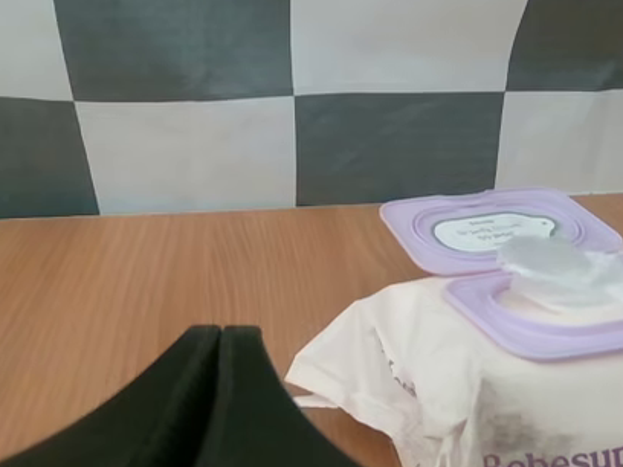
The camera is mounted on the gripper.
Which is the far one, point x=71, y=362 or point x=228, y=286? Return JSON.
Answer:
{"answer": "point x=228, y=286"}
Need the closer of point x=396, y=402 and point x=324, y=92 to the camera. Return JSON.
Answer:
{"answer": "point x=396, y=402"}
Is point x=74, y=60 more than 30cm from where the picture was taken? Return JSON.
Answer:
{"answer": true}
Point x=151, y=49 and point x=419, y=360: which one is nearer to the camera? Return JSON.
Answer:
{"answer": "point x=419, y=360"}
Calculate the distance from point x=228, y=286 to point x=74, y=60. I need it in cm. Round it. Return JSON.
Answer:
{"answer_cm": 19}
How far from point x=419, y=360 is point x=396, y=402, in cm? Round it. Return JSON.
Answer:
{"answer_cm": 2}
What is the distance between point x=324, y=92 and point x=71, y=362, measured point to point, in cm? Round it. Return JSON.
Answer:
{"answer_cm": 25}
